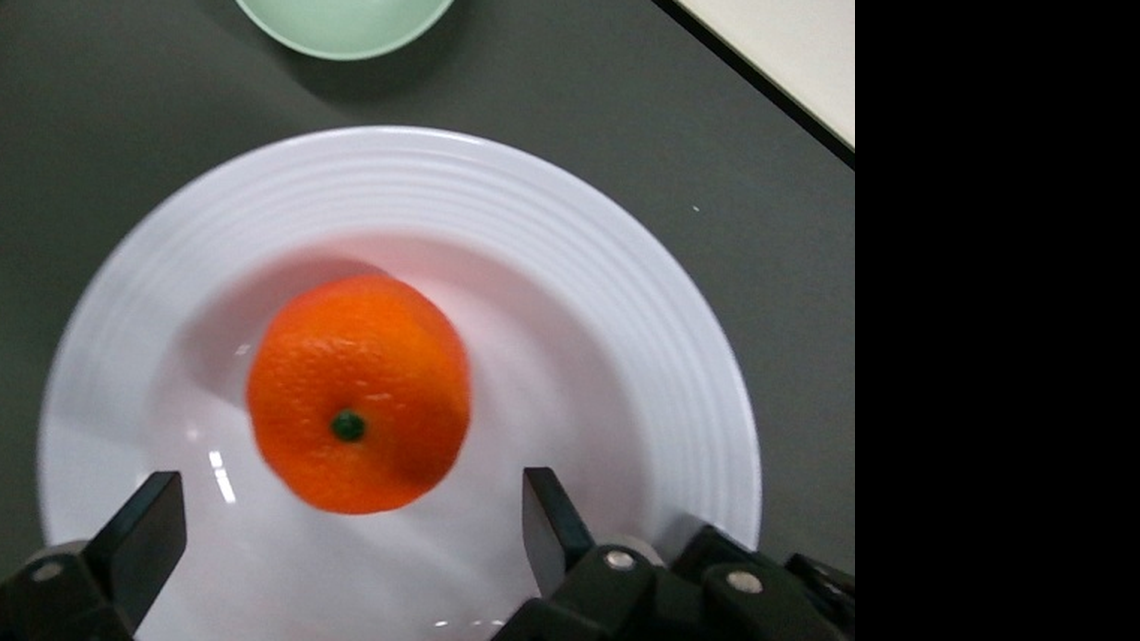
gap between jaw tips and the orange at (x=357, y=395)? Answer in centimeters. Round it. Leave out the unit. 3
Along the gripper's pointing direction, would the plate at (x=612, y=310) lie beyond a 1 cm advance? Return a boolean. true
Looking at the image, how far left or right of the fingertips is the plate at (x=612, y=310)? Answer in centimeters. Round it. right 8
